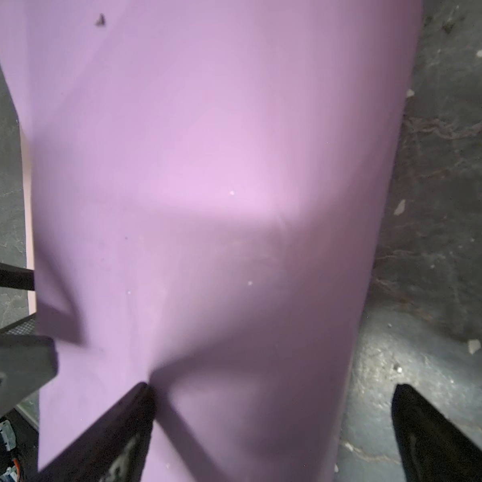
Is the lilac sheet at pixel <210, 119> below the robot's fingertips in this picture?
No.
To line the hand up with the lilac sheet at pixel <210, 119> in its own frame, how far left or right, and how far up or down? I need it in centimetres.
To center the lilac sheet at pixel <210, 119> on the tool axis, the gripper moves 1.5 centimetres left and 8.3 centimetres up.
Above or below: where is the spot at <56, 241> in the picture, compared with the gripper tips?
The spot at <56, 241> appears above the gripper tips in the picture.
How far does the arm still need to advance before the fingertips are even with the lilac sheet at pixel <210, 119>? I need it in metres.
The fingertips would draw level with the lilac sheet at pixel <210, 119> after a forward move of 0.010 metres.
